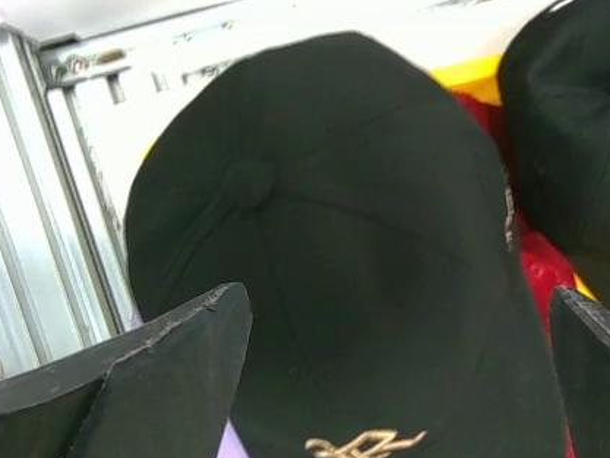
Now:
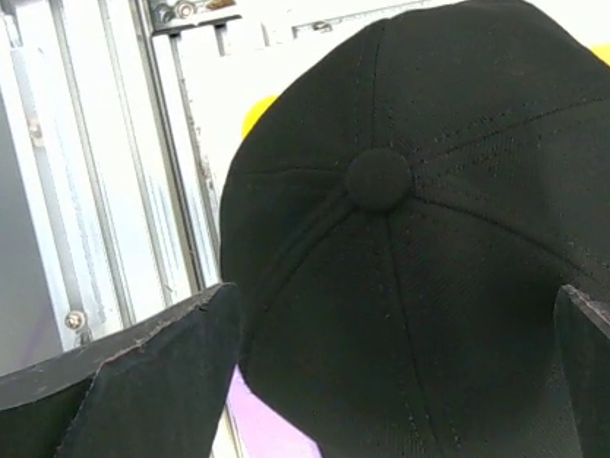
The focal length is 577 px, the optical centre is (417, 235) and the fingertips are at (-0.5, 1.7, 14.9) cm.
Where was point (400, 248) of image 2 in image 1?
[270, 236]
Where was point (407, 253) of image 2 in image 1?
[276, 240]
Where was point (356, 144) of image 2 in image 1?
[229, 158]
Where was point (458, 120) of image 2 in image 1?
[310, 131]
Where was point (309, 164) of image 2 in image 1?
[195, 176]
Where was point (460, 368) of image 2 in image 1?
[332, 320]
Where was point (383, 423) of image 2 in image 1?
[271, 377]
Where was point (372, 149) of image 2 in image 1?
[242, 161]
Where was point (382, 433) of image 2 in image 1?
[273, 388]
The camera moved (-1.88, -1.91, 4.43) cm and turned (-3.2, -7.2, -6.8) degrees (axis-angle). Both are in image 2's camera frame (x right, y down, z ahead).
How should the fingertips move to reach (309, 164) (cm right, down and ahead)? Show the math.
Same point in image 1: (195, 176)
Lens distortion: small
With the camera's turn undone = (195, 176) rotated by (3.2, 7.2, 6.8) degrees = (283, 125)
Parallax in y = 125 - 164 = -39 px
Pixels from centre = 125 - 235 = -110 px
Depth = (focal length * move down - pixels from centre * move ahead) / parallax = (577 * (-1.91) - (-110) * 4.43) / (-39) = (-1102.07 - (-487.3)) / (-39) = -614.77 / (-39) = 15.8 cm
Right of the camera = (x - centre x) * depth / focal length = (309 - 417) * 15.8 / 577 = -3.0 cm
Down from the camera = (y - centre y) * depth / focal length = (164 - 235) * 15.8 / 577 = -1.9 cm
From the fingertips = (right, down, depth) - fingertips = (-3.0, -1.9, 15.8) - (-0.5, 1.7, 14.9) = (-2.5, -3.6, 0.9) cm
Would the fingertips close on that exact spot? no
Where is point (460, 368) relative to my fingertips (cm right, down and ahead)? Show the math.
Same point in image 1: (332, 320)
Lens distortion: small
With the camera's turn undone = (332, 320) rotated by (3.2, 7.2, 6.8) degrees = (398, 280)
Parallax in y = 280 - 368 = -88 px
Pixels from centre = 280 - 235 = 45 px
Depth = (focal length * move down - pixels from centre * move ahead) / parallax = (577 * (-1.91) - 45 * 4.43) / (-88) = (-1102.07 - 199.35) / (-88) = -1301.42 / (-88) = 14.8 cm
Right of the camera = (x - centre x) * depth / focal length = (460 - 417) * 14.8 / 577 = 1.1 cm
Down from the camera = (y - centre y) * depth / focal length = (368 - 235) * 14.8 / 577 = 3.4 cm
From the fingertips = (right, down, depth) - fingertips = (1.1, 3.4, 14.8) - (-0.5, 1.7, 14.9) = (1.6, 1.7, -0.1) cm
Would the fingertips close on that exact spot? maybe
